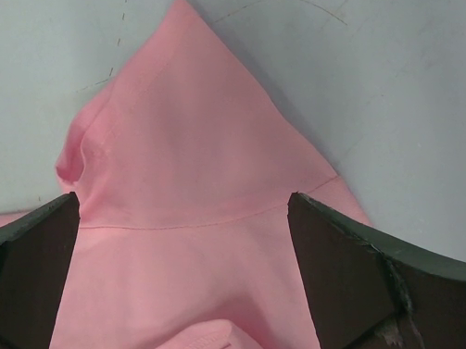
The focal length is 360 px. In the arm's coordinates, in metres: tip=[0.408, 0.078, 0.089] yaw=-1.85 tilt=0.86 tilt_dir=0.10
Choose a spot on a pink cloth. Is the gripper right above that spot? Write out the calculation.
Pink cloth: pixel (182, 163)
Spot straight below the gripper: (232, 169)
Gap right in the picture ≈ -0.033 m
Gap up in the picture ≈ 0.003 m
Picture right, in the arm's axes = (cos(yaw), sin(yaw)) = (cos(-1.85), sin(-1.85)) = (-0.276, -0.961)
Picture up, in the arm's axes = (-sin(yaw), cos(yaw)) = (0.961, -0.276)
Move = gap right × picture right + gap up × picture up = -0.033 × (-0.276, -0.961) + 0.003 × (0.961, -0.276) = (0.012, 0.031) m
Target = tip + move = (0.408, 0.078) + (0.012, 0.031) = (0.420, 0.109) m
Length of the move = √(0.012² + 0.031²) = 0.033 m
Lined up (within 0.02 m)? 0.033 ≥ 0.02, so no
